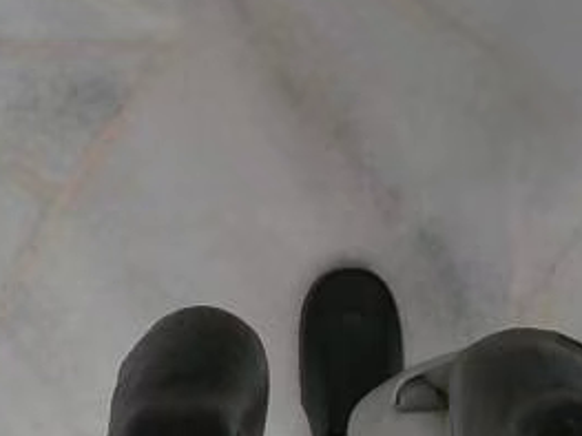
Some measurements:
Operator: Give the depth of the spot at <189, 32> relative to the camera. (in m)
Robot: About 0.610 metres.
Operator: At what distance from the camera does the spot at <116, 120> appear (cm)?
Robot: Roughly 60.9 centimetres.
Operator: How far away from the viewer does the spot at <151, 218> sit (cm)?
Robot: Roughly 60.9 centimetres from the viewpoint.
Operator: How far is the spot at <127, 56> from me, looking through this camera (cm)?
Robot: 61.0 centimetres from the camera.
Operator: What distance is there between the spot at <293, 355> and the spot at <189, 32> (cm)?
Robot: Roughly 22.9 centimetres in a straight line.
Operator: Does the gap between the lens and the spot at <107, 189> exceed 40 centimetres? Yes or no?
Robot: yes
